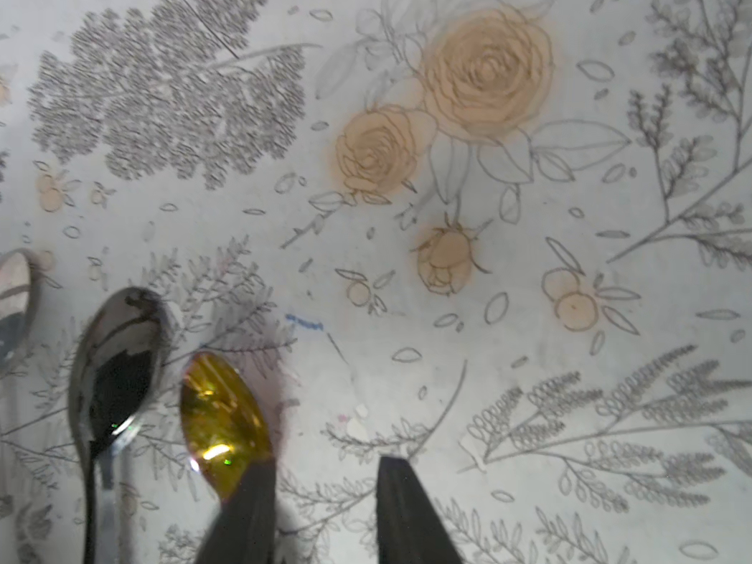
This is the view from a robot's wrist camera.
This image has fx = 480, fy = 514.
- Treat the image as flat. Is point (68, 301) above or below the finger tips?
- In the image, point (68, 301) is above the finger tips.
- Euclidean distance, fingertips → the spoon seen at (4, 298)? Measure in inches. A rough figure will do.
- The spoon seen at (4, 298) is 7 in away.
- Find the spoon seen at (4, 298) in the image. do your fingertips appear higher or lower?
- In the image, the fingertips appear lower than the spoon seen at (4, 298).
